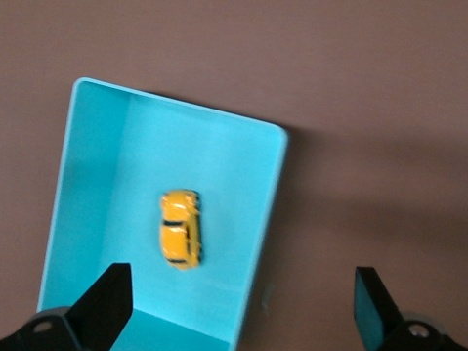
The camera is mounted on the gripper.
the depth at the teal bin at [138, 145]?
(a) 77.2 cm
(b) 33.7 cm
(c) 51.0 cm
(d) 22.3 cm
(c) 51.0 cm
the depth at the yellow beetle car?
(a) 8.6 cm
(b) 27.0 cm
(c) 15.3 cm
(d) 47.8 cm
(d) 47.8 cm
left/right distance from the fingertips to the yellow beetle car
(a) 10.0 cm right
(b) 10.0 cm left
(b) 10.0 cm left
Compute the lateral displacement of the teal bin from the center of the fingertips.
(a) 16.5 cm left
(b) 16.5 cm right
(a) 16.5 cm left
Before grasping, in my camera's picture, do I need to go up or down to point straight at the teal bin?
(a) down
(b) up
(b) up
